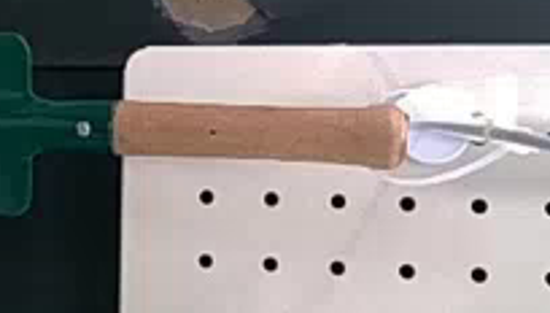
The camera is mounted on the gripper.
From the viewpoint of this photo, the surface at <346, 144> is 180 millimetres away.
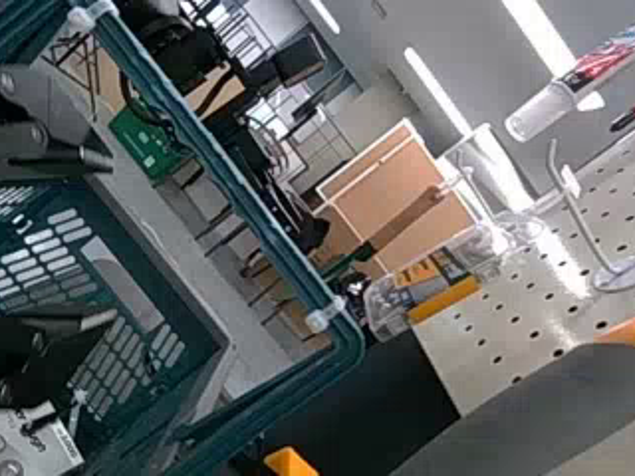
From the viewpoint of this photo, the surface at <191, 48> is 425 millimetres away.
